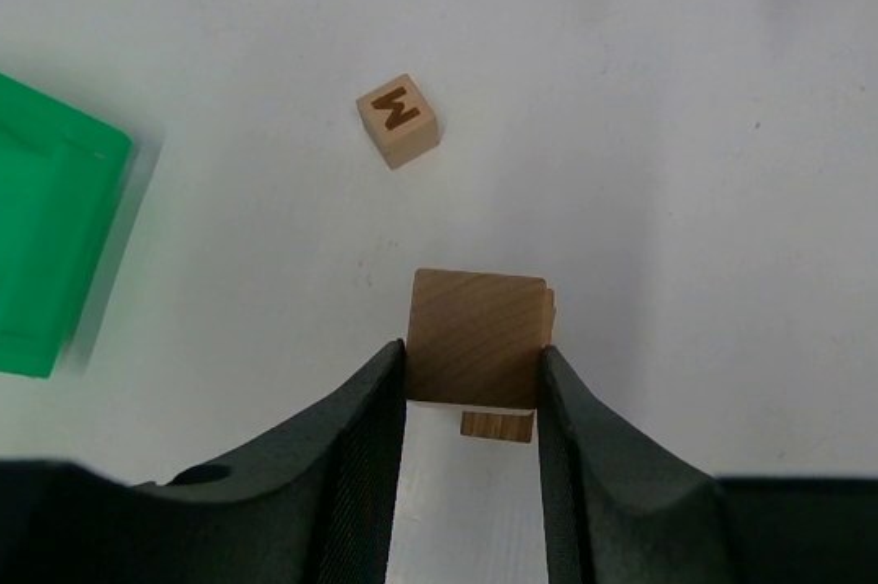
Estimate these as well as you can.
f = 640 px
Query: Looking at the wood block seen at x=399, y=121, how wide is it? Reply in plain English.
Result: Width-wise, the wood block seen at x=399, y=121 comes in at 1.3in.
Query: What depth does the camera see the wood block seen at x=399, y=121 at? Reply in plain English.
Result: The camera sees the wood block seen at x=399, y=121 at a depth of 12.3in.
